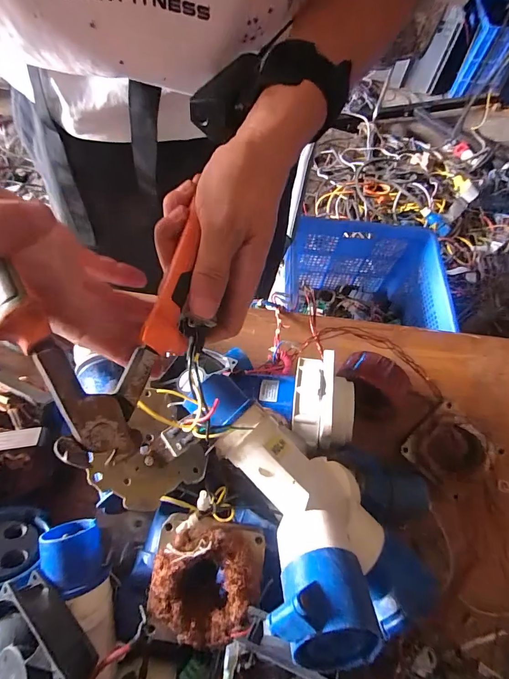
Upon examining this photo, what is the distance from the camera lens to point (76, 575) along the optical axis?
268 mm

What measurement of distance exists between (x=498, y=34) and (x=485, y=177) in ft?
2.58

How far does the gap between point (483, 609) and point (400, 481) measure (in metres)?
0.15

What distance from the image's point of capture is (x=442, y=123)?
185.0 cm

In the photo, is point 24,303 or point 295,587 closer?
point 24,303

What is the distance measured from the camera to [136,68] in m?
0.26

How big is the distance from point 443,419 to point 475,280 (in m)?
1.17

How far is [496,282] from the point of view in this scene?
1386 mm

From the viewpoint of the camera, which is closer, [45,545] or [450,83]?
[45,545]

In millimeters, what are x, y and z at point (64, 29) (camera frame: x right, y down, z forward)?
(-121, -196, 230)

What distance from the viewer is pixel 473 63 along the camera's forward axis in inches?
72.90

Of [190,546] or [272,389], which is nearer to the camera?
[190,546]

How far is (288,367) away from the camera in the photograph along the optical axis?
0.45 m

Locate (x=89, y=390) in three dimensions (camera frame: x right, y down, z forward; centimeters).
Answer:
(-17.0, 5.3, 37.2)

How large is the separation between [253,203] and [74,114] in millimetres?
307

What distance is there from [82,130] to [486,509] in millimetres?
614

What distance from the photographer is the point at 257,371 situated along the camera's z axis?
45.9 centimetres

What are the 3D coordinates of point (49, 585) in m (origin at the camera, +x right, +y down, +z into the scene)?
(-0.146, 0.175, 0.257)

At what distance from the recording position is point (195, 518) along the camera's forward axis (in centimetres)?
27.0

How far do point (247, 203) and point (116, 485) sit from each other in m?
0.21

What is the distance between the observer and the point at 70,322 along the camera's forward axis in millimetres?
191

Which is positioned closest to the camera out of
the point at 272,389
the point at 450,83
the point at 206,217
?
the point at 206,217

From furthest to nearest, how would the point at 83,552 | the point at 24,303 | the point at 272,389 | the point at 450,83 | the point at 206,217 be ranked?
the point at 450,83, the point at 272,389, the point at 83,552, the point at 206,217, the point at 24,303
